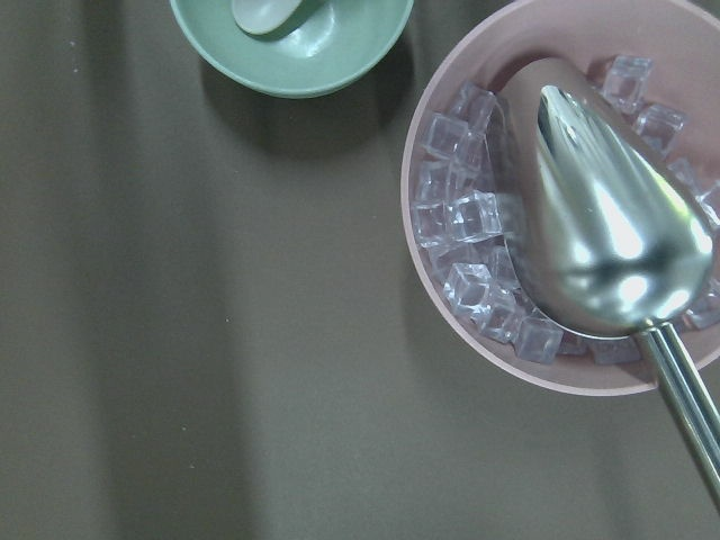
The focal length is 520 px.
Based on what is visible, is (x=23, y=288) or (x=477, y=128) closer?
(x=477, y=128)

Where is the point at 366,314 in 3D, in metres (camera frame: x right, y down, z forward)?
(0.003, 0.030, 0.339)

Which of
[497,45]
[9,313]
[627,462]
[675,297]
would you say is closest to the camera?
[675,297]

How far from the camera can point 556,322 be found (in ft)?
0.872

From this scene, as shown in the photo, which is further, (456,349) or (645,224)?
(456,349)

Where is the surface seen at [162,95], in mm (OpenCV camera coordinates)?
(-126, -110, 330)

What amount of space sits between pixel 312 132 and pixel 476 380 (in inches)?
7.67

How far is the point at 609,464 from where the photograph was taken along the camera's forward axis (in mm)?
349

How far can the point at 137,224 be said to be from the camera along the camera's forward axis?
1.084 ft

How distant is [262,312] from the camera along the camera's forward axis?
0.336 meters

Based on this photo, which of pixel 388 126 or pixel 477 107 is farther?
pixel 388 126

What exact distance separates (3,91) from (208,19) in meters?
0.141

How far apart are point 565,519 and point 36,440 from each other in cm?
34.8

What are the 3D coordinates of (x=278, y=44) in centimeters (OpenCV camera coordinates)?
(-5.2, -14.1, 32.8)

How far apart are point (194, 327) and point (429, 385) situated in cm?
15.7

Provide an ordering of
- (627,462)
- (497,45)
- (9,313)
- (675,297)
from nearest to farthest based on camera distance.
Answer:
(675,297) < (497,45) < (9,313) < (627,462)

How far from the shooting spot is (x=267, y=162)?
33.4cm

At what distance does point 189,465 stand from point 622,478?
287 millimetres

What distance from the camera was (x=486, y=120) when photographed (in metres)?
0.287

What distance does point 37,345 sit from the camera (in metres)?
0.328

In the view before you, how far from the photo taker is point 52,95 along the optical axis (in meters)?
0.327

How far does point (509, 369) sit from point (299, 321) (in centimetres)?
14.0

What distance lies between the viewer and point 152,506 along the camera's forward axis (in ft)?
1.093
